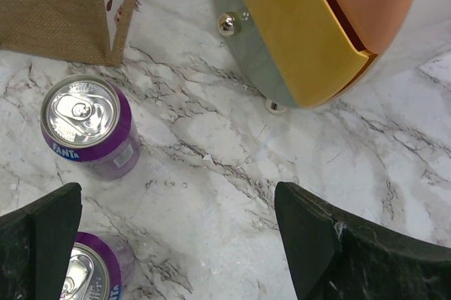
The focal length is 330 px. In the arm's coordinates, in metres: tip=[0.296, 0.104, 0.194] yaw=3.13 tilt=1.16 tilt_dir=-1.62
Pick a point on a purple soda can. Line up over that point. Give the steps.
Purple soda can: at (87, 123)
Spot straight below the gripper: (169, 216)
Offset right in the image ≈ -0.060 m
Offset up in the image ≈ 0.054 m
Image right, in the arm's axes = (cos(yaw), sin(yaw)) = (cos(3.13), sin(3.13)) = (-1.000, 0.012)
Image up, in the arm's axes = (-sin(yaw), cos(yaw)) = (-0.012, -1.000)
Move = offset right × image right + offset up × image up = -0.060 × (-1.000, 0.012) + 0.054 × (-0.012, -1.000) = (0.059, -0.055) m
Target = tip + move = (0.296, 0.104) + (0.059, -0.055) = (0.355, 0.049) m
Distance to move = √(0.059² + (-0.055)²) = 0.081 m
Lined up before the move (within 0.02 m)? 0.081 ≥ 0.02, so no
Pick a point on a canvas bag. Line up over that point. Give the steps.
Canvas bag: at (60, 3)
Spot straight below the gripper: (169, 216)
Offset right in the image ≈ -0.095 m
Offset up in the image ≈ 0.167 m
Image right, in the arm's axes = (cos(yaw), sin(yaw)) = (cos(3.13), sin(3.13)) = (-1.000, 0.012)
Image up, in the arm's axes = (-sin(yaw), cos(yaw)) = (-0.012, -1.000)
Move = offset right × image right + offset up × image up = -0.095 × (-1.000, 0.012) + 0.167 × (-0.012, -1.000) = (0.093, -0.168) m
Target = tip + move = (0.296, 0.104) + (0.093, -0.168) = (0.389, -0.064) m
Distance to move = √(0.093² + (-0.168)²) = 0.192 m
Lined up before the move (within 0.02 m)? 0.192 ≥ 0.02, so no
